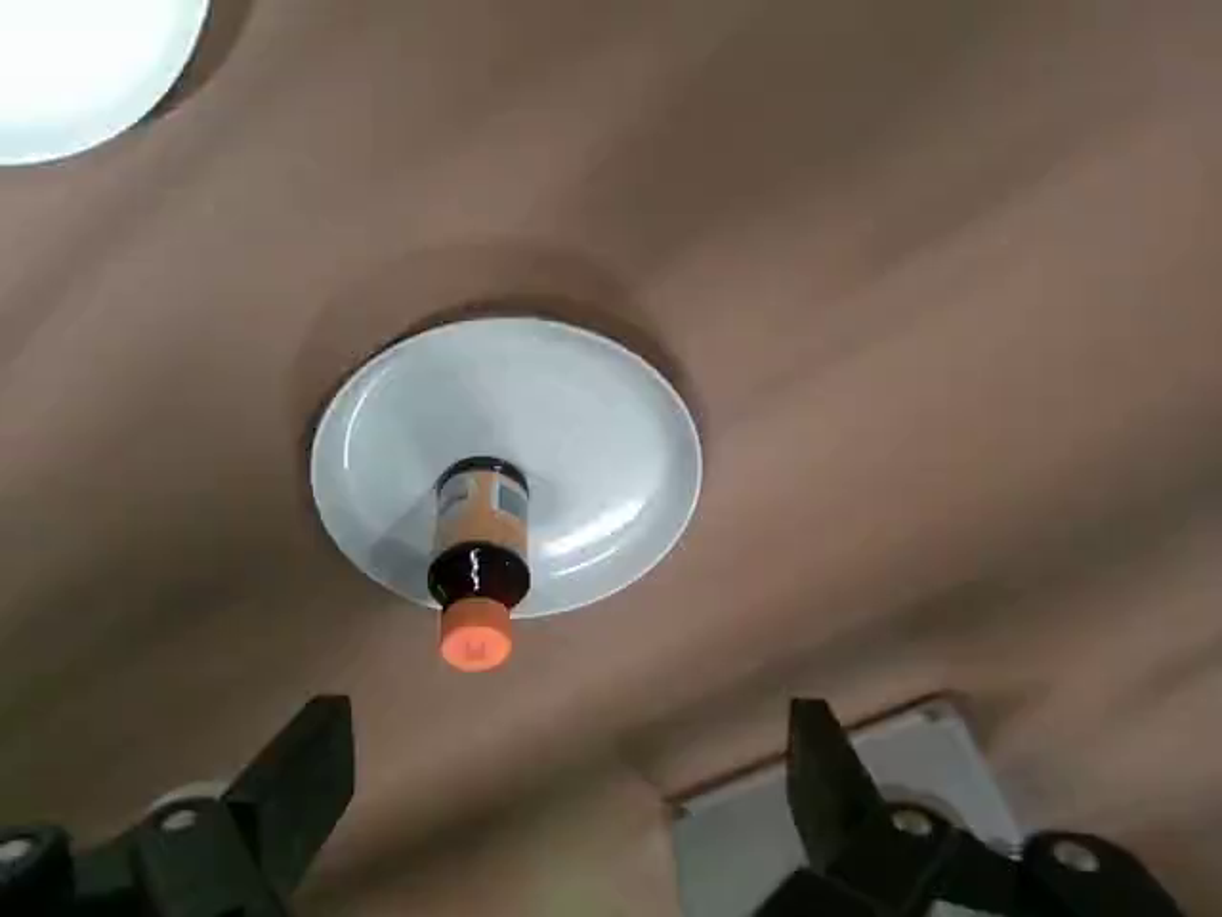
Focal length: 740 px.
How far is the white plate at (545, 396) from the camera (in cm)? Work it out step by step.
Actual size ≈ 18.3 cm
Edge pixels: (312, 467), (699, 467)
Apparent size = 699 - 312 = 387 px
Depth = focal length × actual size / apparent size = 740 × 18.3 / 387 = 35.0 cm
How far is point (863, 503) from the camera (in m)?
0.421
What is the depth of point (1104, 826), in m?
0.778
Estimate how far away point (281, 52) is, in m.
0.248
